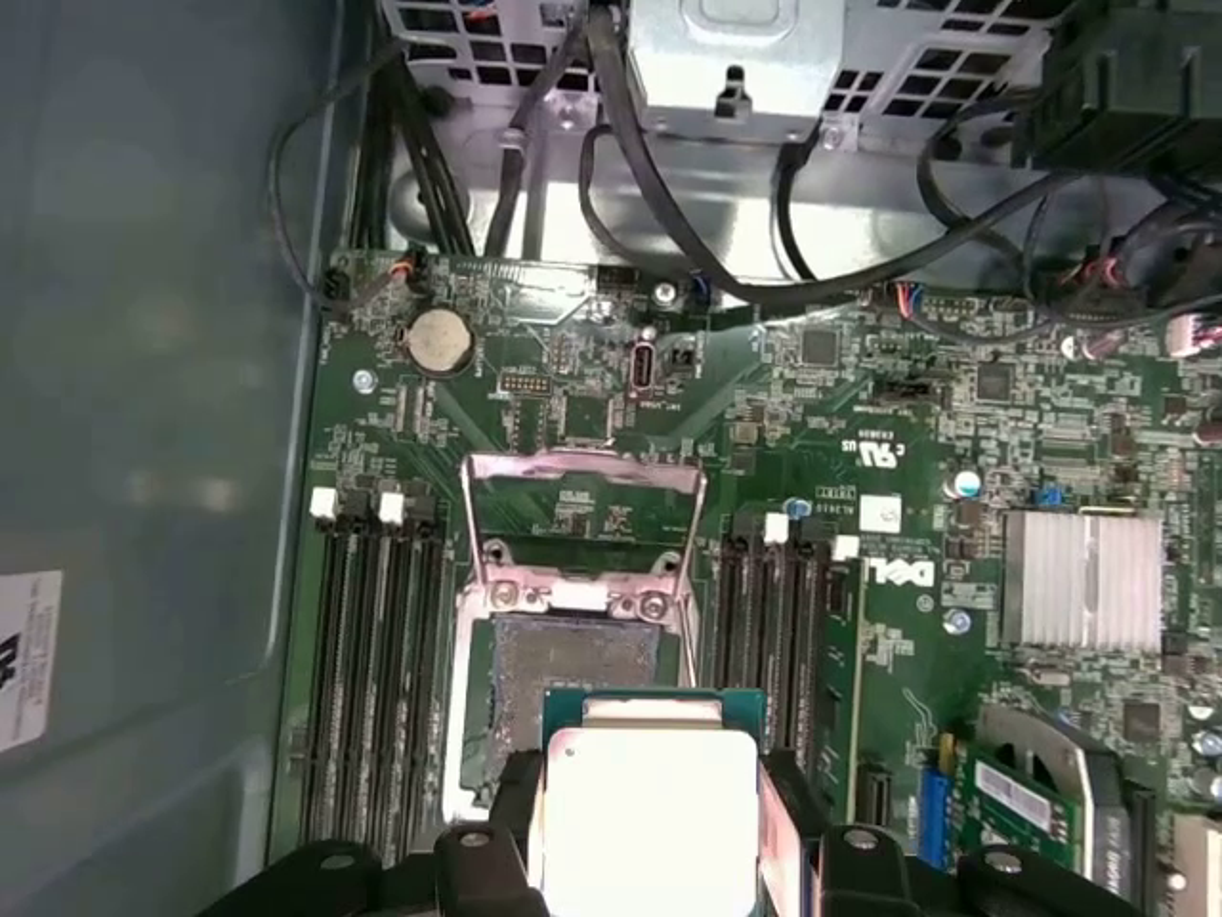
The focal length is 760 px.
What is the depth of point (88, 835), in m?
0.153
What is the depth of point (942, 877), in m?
0.107
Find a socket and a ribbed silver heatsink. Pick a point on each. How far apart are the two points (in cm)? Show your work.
Socket: pixel (575, 669), depth: about 23.5 cm
Ribbed silver heatsink: pixel (1083, 575), depth: about 23.1 cm
Offset across the image: about 15.9 cm
Depth offset = 23.5 - 23.1 = 0.4 cm
Total distance = sqrt(offset across the image^2 + depth offset^2) = sqrt(15.9^2 + 0.4^2) = 15.9 cm
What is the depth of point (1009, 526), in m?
0.242
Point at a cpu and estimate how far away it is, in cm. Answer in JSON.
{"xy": [650, 824], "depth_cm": 15.0}
